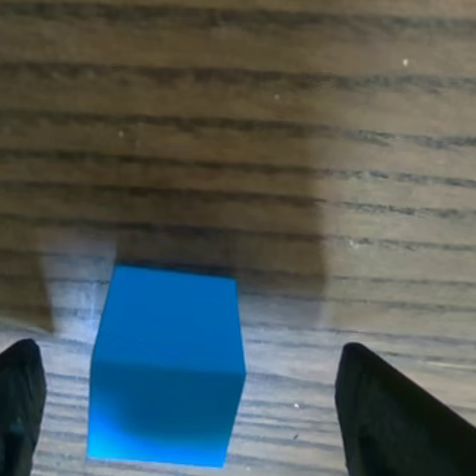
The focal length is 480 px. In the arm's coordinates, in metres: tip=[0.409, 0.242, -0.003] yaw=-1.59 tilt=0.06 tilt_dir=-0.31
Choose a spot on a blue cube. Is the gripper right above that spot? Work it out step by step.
Blue cube: pixel (167, 369)
Spot straight below the gripper: (192, 366)
Offset right in the image ~ -0.004 m
Offset up in the image ~ 0.014 m
Image right, in the arm's axes = (cos(yaw), sin(yaw)) = (cos(-1.59), sin(-1.59)) = (-0.019, -1.000)
Image up, in the arm's axes = (-sin(yaw), cos(yaw)) = (1.000, -0.019)
Move = offset right * image right + offset up * image up = -0.004 * (-0.019, -1.000) + 0.014 * (1.000, -0.019) = (0.014, 0.004) m
New position = tip + move = (0.409, 0.242) + (0.014, 0.004) = (0.423, 0.246) m
Length of the move = sqrt(0.014**2 + 0.004**2) = 0.015 m
Lined up (within 0.02 m)? 0.015 < 0.02, so yes
